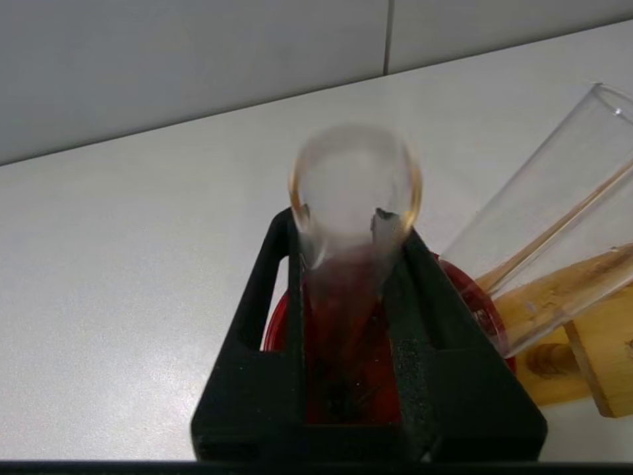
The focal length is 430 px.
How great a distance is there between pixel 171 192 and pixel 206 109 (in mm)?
64

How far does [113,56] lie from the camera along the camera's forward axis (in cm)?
23.5

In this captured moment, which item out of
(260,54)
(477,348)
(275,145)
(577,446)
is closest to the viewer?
(477,348)

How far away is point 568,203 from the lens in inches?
9.79

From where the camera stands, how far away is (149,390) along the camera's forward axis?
0.231m

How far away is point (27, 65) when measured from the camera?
22.9 cm

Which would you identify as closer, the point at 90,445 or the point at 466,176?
the point at 90,445

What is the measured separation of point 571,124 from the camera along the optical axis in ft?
0.884

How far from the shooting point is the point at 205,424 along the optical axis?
2.67 inches

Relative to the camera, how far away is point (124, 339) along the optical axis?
24.2 cm

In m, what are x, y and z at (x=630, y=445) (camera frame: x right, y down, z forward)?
(0.149, 0.099, 0.206)

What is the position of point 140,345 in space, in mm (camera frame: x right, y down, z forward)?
(-101, 62, 240)

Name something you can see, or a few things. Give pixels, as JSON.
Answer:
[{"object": "cup", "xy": [479, 290]}, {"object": "upright clear test tube", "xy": [355, 192]}]

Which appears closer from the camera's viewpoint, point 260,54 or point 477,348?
point 477,348

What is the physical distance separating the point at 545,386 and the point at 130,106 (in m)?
0.286

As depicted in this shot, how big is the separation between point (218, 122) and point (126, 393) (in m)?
0.180

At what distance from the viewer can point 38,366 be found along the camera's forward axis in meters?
0.240
